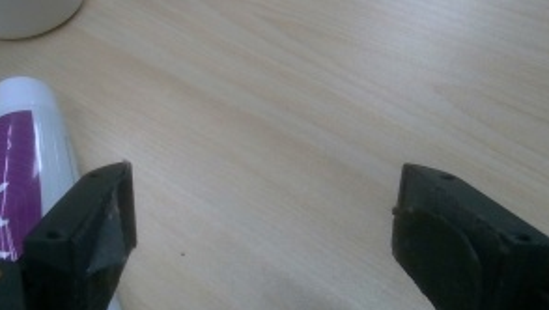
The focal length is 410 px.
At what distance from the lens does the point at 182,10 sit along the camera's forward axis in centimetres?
23.0

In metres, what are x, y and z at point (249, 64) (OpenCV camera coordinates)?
(-0.013, -0.046, 0.207)

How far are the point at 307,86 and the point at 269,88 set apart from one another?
0.059 ft

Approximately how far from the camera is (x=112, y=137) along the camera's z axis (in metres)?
0.178

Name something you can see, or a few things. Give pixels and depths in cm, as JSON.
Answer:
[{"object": "tube", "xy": [32, 189], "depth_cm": 13.0}]

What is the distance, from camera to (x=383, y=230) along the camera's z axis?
158 mm

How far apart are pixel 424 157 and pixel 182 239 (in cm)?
10.6

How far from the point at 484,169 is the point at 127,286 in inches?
5.83

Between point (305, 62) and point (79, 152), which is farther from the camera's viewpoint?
point (305, 62)

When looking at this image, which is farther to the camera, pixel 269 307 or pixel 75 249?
pixel 269 307

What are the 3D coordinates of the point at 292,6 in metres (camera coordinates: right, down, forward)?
(0.009, -0.084, 0.234)

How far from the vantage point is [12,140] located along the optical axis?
0.452 ft

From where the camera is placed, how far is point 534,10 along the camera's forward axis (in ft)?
0.774

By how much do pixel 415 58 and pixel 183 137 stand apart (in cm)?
12.2

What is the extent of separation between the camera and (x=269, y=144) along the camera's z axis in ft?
0.586

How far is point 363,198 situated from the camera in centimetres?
16.5

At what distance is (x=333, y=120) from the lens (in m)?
0.188

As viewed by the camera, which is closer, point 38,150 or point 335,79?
point 38,150
